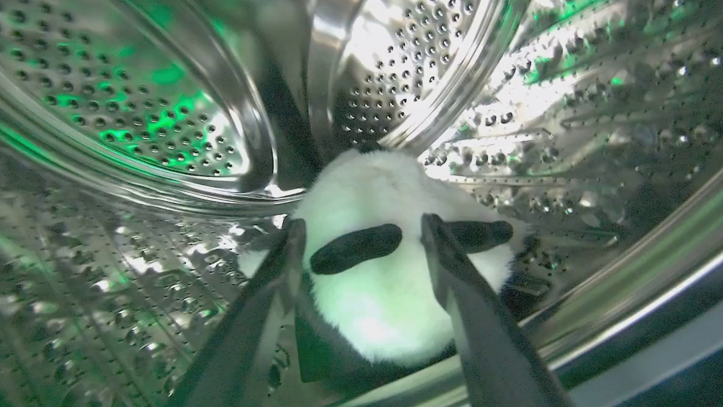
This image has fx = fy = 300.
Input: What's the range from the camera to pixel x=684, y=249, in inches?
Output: It's 4.1 inches away.
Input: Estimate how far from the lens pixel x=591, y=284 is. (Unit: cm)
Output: Approximately 12.4 centimeters.
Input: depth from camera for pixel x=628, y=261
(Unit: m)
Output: Depth: 0.119 meters.
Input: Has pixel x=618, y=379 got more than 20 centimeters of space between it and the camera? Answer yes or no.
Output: No.
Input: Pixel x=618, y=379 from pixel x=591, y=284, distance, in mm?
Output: 37 millimeters or so.
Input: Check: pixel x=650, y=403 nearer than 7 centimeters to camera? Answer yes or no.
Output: No.
